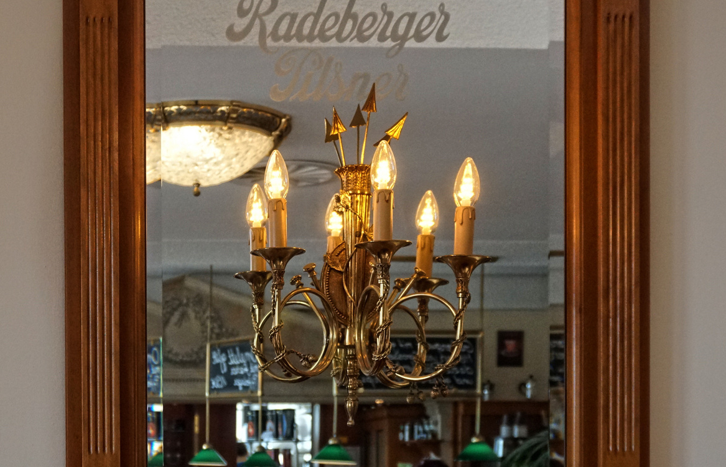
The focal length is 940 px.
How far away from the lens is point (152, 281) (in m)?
1.67

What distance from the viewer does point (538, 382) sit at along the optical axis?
1.69m

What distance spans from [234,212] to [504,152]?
0.50 metres

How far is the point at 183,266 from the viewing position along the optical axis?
65.8 inches

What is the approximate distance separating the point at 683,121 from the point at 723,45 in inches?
6.4

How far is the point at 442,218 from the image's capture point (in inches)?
66.1

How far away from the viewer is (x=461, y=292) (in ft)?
5.33

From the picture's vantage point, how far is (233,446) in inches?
65.0

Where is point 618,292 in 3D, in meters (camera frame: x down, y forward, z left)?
(0.11, 1.68, -0.45)

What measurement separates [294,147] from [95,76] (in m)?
0.38

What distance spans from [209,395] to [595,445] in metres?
0.69

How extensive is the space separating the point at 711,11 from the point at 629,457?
84 cm

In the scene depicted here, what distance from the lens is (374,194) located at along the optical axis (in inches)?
65.8

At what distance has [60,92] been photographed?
1.70 m

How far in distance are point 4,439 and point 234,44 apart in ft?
2.71

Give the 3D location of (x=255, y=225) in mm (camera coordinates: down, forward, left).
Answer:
(-15, 1659, 191)

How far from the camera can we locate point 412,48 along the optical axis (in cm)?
172

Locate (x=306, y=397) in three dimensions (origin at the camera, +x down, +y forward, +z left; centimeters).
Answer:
(29, 166, 10)
